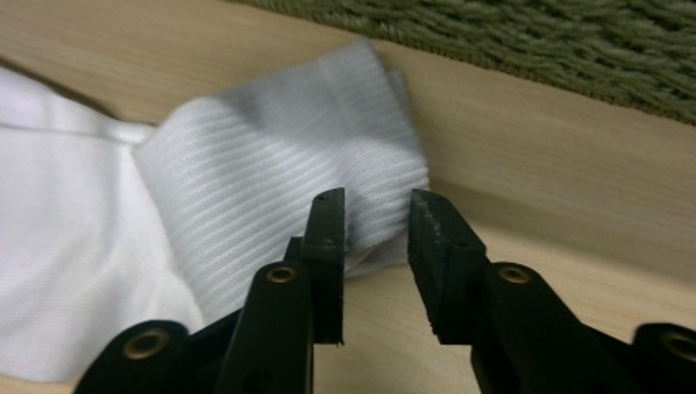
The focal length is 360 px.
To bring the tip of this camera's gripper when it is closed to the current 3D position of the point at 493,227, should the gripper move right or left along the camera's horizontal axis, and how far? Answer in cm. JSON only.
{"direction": "right", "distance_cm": 4.7}

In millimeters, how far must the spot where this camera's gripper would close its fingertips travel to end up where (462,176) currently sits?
46

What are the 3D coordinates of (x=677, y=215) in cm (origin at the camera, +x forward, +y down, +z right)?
(13.5, 0.7, 12.7)

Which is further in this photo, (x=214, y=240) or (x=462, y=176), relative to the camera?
(x=462, y=176)

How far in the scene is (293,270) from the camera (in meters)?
0.069

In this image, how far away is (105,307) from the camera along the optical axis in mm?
126

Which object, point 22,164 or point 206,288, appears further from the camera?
point 22,164

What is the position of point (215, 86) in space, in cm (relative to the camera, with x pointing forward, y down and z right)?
(14.0, -4.4, -5.1)

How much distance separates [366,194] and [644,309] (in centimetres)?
11.8

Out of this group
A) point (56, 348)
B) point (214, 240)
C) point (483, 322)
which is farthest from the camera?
point (56, 348)

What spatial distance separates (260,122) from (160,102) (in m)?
0.051

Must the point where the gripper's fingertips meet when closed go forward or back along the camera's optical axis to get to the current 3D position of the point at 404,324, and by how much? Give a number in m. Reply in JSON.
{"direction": "forward", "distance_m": 0.019}

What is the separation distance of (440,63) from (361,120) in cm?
4.8

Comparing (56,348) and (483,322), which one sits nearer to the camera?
(483,322)

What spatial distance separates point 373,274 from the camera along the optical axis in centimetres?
13.2

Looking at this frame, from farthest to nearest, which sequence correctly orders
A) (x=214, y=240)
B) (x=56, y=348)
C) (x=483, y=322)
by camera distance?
(x=56, y=348) → (x=214, y=240) → (x=483, y=322)

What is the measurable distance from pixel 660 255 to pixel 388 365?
11.1cm

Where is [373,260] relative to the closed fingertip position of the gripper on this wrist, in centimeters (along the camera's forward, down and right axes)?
(1.5, 1.4, 0.1)

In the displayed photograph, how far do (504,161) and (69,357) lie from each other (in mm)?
170

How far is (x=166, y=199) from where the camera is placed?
4.26 inches

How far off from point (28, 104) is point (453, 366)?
7.53 inches

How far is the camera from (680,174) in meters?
0.137

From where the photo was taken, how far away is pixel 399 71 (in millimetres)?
139

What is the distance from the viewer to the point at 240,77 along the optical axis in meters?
0.140

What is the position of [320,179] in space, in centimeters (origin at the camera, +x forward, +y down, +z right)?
(11.2, -0.6, -0.8)

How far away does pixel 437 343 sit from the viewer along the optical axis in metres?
0.131

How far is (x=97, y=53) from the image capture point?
0.461ft
